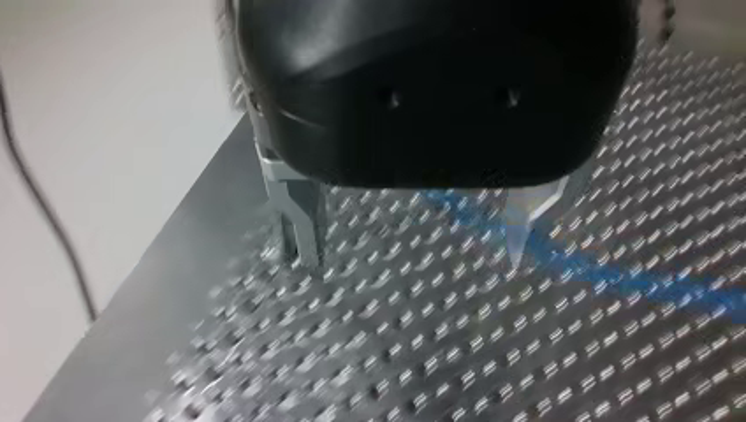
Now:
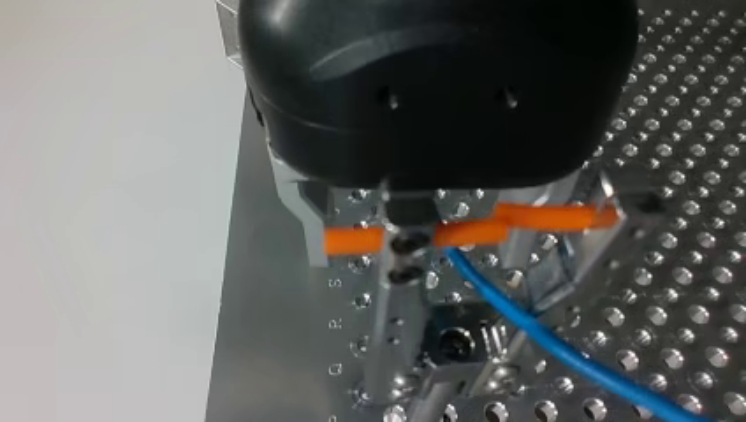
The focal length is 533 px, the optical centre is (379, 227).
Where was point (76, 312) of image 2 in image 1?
[154, 114]
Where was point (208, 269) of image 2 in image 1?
[236, 116]
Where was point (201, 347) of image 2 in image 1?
[212, 152]
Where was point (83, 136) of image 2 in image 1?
[201, 26]
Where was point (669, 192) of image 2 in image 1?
hidden
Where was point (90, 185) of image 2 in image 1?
[192, 53]
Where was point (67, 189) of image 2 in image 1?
[178, 51]
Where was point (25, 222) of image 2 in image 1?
[147, 61]
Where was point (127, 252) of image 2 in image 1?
[195, 93]
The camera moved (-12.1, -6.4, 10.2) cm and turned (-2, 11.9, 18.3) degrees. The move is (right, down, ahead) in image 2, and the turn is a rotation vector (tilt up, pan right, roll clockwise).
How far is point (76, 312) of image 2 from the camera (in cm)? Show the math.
Match in image 1: (154, 114)
Lens distortion: small
With the camera's turn undone = (154, 114) rotated by (2, -11.9, -18.3) degrees = (-24, 185)
Parallax in y = 185 − 312 = -127 px
Pixels from centre = 185 − 227 = -42 px
Depth = (focal length × move down − pixels from centre × move ahead) ÷ parallax = (533 × (-6.4) − (-42) × 10.2) ÷ (-127) = (-3411.2 − (-428.4)) ÷ (-127) = -2982.8 ÷ (-127) = 23.5 cm
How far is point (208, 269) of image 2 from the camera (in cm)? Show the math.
Match in image 1: (236, 116)
Lens distortion: small
With the camera's turn undone = (236, 116) rotated by (2, -11.9, -18.3) degrees = (74, 160)
Parallax in x = 74 − 208 = -134 px
Pixels from centre = 74 − 379 = -305 px
Depth = (focal length × move right − pixels from centre × move ahead) ÷ parallax = (533 × (-12.1) − (-305) × 10.2) ÷ (-134) = (-6449.3 − (-3111)) ÷ (-134) = -3338.3 ÷ (-134) = 24.9 cm
